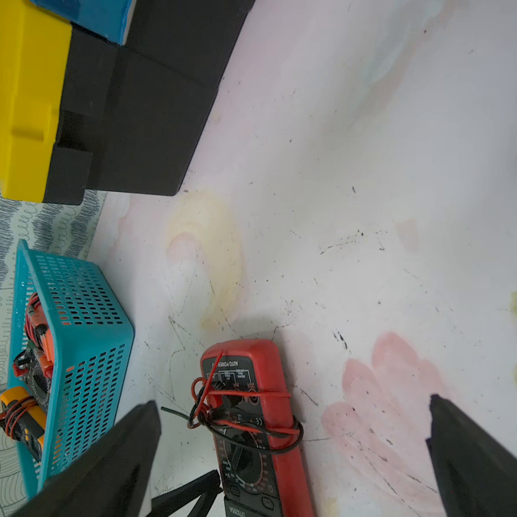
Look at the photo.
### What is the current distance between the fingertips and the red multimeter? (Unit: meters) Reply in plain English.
From the end effector fingertips to the red multimeter it is 0.176 meters.

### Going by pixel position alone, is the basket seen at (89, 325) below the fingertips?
No.

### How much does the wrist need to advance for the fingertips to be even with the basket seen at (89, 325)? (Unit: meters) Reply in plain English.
Only counting the approach direction, the basket is forward of the fingertip plane by 0.244 meters.

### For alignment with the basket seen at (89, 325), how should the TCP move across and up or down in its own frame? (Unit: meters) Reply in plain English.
To center the basket seen at (89, 325) on the tool axis, the gripper moves 0.271 meters left and 0.169 meters down.

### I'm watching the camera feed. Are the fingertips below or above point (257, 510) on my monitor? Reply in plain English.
The fingertips appear above point (257, 510) in the frame.

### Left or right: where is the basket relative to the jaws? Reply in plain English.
For alignment with the basket, the direction of travel is left.

